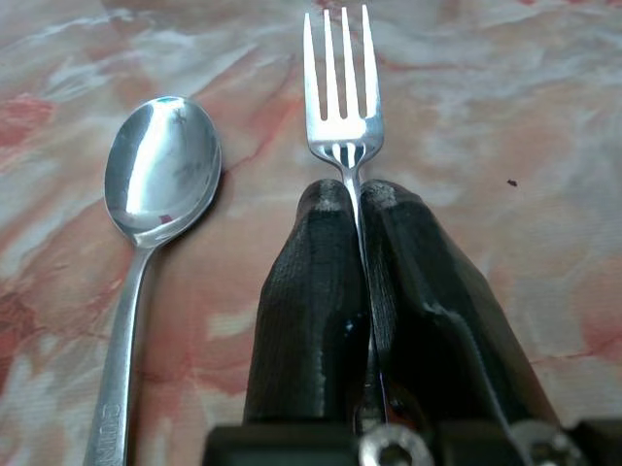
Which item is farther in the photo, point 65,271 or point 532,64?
point 532,64

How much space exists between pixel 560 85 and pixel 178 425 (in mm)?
175

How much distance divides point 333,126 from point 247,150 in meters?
0.032

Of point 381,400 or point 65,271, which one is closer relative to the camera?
point 381,400

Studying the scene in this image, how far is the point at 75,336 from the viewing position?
111 millimetres

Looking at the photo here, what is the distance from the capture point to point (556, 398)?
88 mm

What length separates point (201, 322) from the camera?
4.21 inches

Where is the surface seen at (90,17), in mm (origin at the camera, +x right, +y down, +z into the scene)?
(-146, -140, 260)

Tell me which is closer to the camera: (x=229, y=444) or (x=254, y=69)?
(x=229, y=444)

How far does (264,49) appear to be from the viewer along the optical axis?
19.4 centimetres

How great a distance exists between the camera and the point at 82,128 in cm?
17.2

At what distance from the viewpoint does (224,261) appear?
0.387 ft

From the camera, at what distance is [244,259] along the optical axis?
0.385ft

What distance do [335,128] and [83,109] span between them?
12.2 centimetres

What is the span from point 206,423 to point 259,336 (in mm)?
35

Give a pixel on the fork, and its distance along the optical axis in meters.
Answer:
[345,128], 0.137 meters

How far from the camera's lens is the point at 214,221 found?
0.417 ft

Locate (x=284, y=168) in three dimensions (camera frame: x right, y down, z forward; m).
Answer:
(-0.009, -0.021, 0.135)
